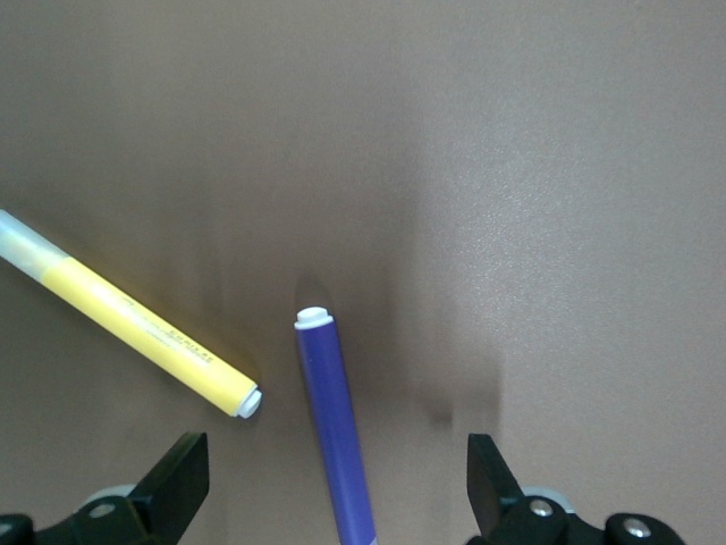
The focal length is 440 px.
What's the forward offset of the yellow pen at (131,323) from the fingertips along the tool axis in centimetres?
1.0 cm
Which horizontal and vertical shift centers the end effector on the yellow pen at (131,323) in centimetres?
8.2 cm to the left, 4.4 cm up
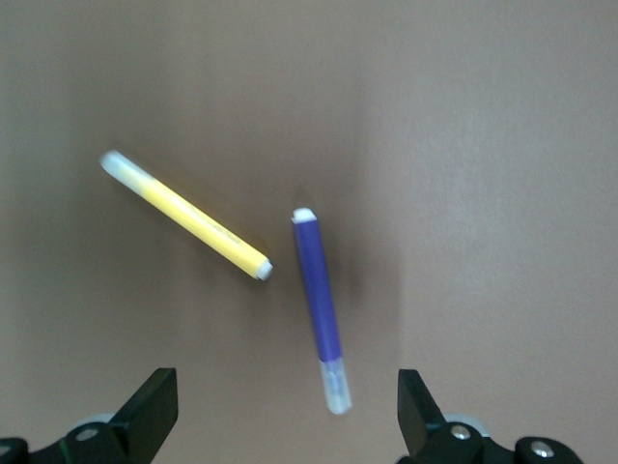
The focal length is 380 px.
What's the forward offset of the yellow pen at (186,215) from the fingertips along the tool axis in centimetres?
8.4 cm
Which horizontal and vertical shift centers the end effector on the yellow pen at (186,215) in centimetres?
7.1 cm to the left, 6.9 cm up
